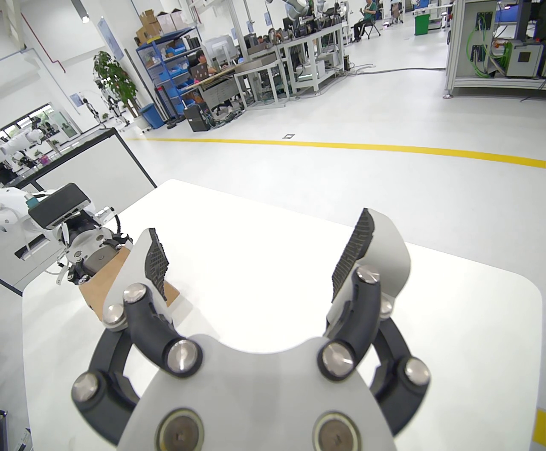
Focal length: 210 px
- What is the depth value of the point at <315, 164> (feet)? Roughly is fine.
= 6
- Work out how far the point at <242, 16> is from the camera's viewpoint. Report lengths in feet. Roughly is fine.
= 14
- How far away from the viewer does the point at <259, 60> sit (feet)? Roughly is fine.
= 10
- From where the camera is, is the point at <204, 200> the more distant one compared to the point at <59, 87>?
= no
